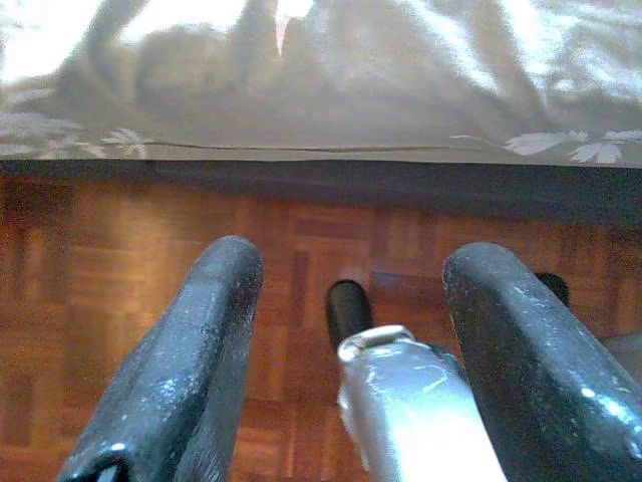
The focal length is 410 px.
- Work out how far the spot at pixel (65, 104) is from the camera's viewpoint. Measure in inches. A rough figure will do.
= 11
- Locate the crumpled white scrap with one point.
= not visible
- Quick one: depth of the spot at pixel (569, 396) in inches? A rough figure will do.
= 2
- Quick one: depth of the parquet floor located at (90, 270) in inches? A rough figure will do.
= 29
